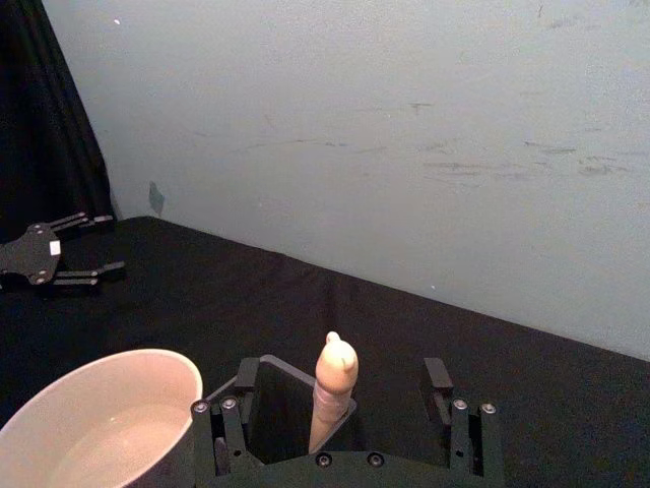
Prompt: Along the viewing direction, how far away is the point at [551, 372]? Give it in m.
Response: 0.347 metres

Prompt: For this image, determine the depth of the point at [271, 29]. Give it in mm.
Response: 476 millimetres

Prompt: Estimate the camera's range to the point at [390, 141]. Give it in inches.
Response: 17.1 inches

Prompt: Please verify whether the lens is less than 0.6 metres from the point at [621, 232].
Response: yes

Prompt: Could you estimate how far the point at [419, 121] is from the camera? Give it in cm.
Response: 40.4 centimetres

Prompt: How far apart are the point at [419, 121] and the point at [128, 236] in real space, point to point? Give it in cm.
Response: 61.5 centimetres

